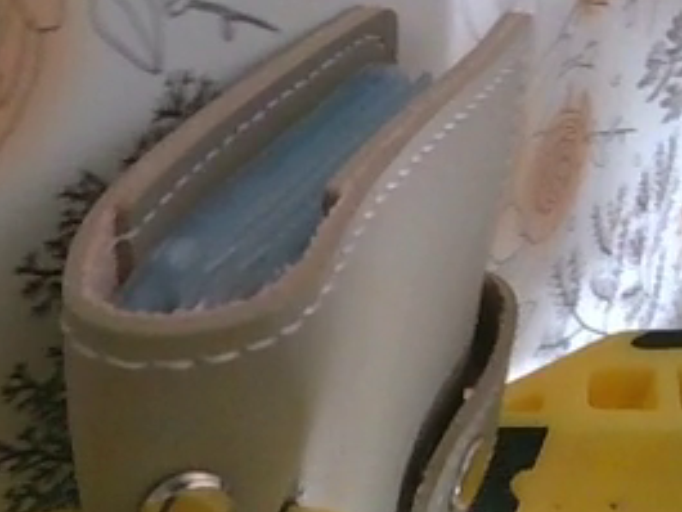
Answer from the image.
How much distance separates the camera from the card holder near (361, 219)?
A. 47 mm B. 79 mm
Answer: B. 79 mm
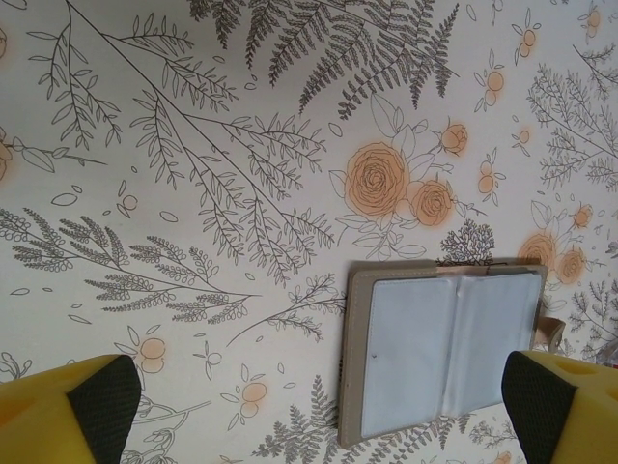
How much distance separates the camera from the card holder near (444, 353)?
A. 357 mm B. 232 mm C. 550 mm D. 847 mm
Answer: B. 232 mm
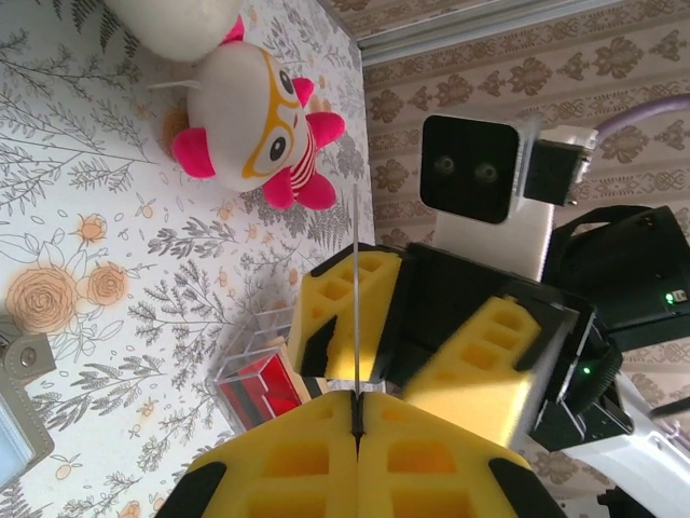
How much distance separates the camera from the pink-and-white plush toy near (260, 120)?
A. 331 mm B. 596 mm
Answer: A. 331 mm
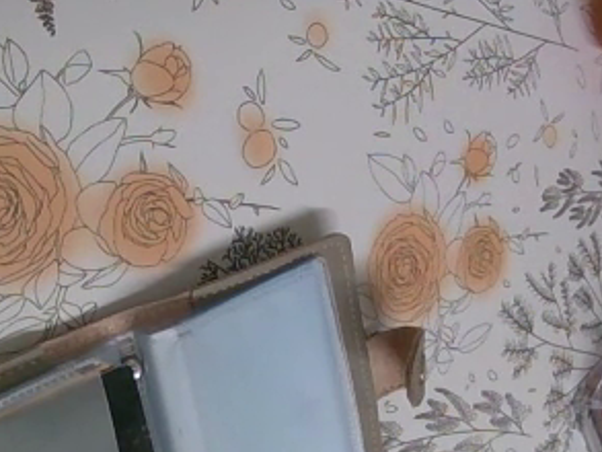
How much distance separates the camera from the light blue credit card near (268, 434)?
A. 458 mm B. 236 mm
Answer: B. 236 mm
